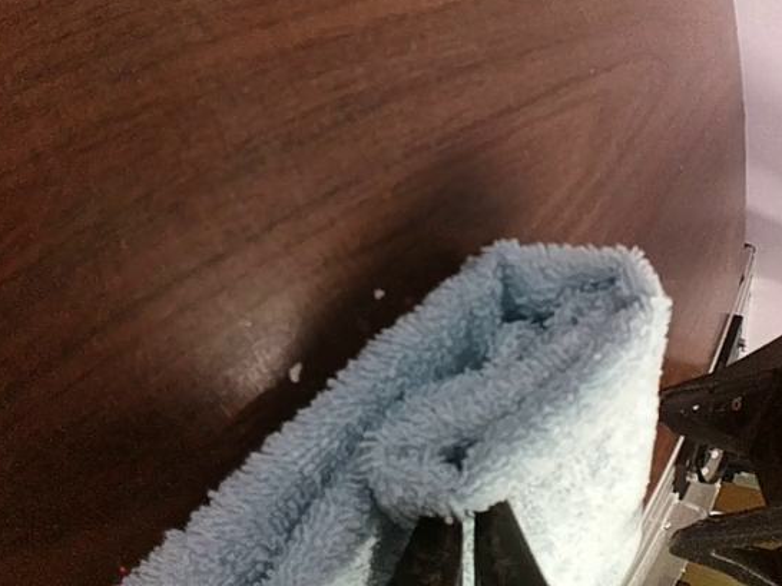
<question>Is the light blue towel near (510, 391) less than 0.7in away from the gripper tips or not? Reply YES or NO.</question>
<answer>NO</answer>
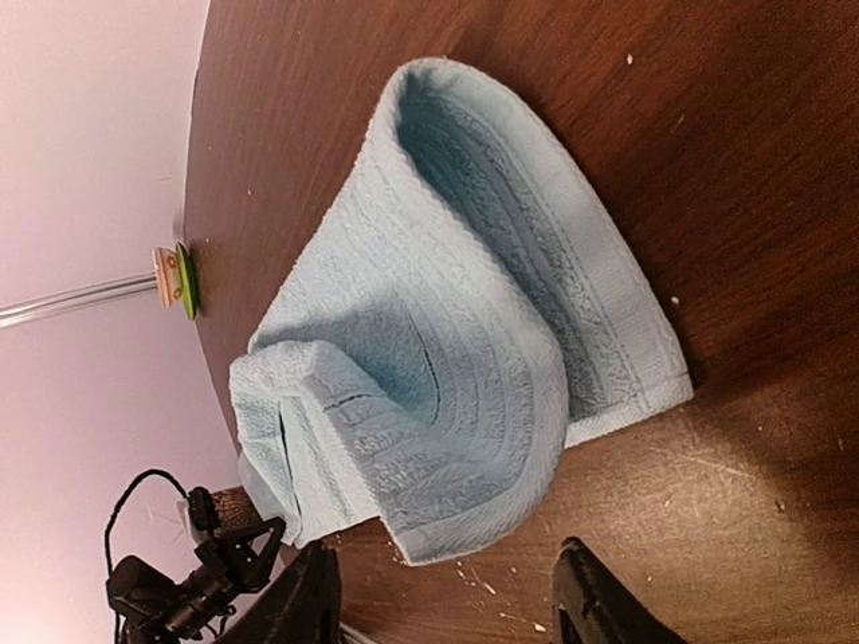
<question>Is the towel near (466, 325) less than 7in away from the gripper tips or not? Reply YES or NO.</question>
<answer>YES</answer>
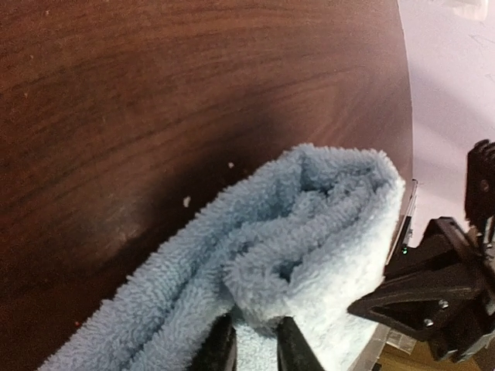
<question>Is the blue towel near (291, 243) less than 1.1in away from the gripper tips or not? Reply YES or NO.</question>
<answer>NO</answer>
